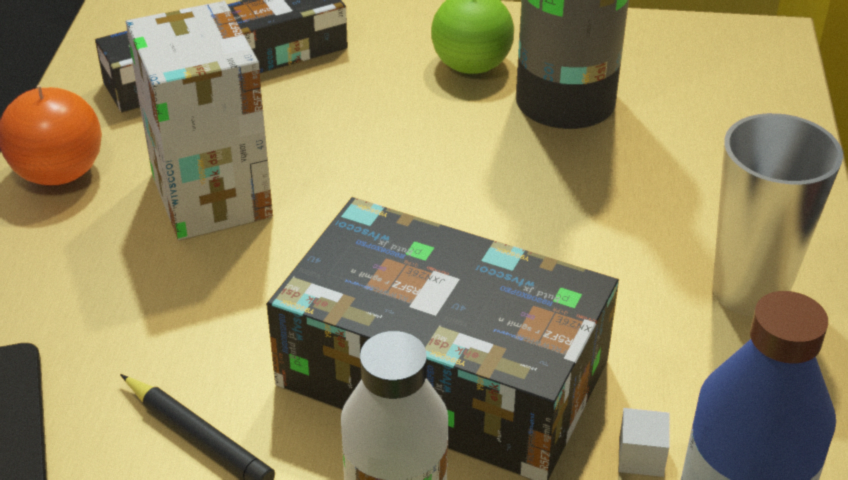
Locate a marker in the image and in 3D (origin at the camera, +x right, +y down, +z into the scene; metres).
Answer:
(201, 432), at (-0.124, 0.107, 0.728)

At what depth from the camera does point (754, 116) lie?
0.780 metres

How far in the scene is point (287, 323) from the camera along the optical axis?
0.729 m

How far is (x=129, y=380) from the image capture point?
29.99 inches

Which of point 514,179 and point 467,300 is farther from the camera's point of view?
point 514,179

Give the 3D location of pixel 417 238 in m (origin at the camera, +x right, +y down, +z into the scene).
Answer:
(-0.004, -0.001, 0.766)

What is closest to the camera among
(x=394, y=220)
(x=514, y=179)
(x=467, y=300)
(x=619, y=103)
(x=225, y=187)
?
(x=467, y=300)

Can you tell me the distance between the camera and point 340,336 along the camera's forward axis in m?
0.716

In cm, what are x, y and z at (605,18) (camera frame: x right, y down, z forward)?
(12.5, -15.3, 90.3)

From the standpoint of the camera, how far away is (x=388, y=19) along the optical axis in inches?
42.22

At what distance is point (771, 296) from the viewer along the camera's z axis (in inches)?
21.75

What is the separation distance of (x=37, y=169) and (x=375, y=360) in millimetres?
385

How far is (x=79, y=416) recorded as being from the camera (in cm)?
75.3

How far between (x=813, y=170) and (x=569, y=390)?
21.5 centimetres

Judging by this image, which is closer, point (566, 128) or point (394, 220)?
point (394, 220)

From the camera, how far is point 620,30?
3.032ft

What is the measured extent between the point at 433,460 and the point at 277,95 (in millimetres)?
447

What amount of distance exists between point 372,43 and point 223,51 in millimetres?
253

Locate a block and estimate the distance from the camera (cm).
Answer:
(644,442), 70.8 cm
